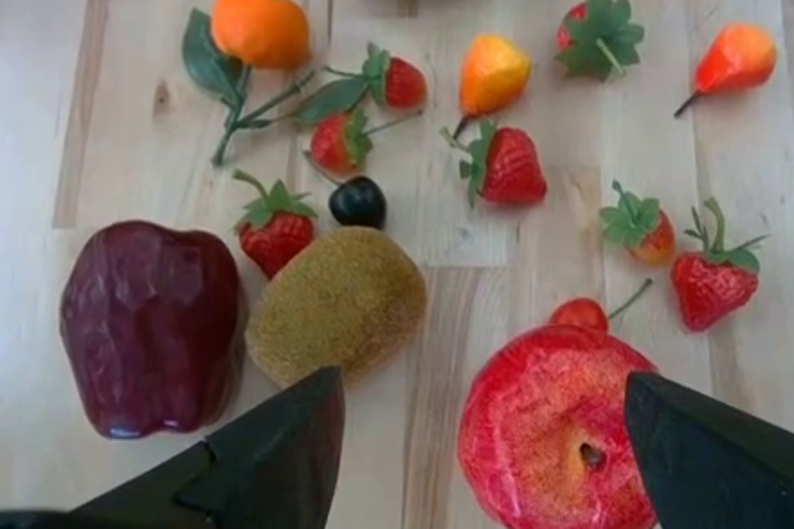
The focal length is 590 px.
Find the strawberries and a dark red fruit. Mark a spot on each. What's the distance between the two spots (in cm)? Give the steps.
Strawberries: pixel (505, 166), depth ≈ 24.4 cm
Dark red fruit: pixel (148, 322), depth ≈ 20.7 cm
Difference in the image plane ≈ 14.6 cm
Depth difference = 24.4 - 20.7 = 3.7 cm
Straight-line distance = sqrt(difference in the image plane^2 + depth difference^2) = sqrt(14.6^2 + 3.7^2) = 15.1 cm
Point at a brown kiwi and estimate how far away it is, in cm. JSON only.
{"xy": [333, 304], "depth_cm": 21.1}
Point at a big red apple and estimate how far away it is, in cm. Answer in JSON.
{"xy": [551, 434], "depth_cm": 18.3}
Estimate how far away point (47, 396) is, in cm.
26.2
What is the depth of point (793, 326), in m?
0.250
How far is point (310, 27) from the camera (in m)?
0.291
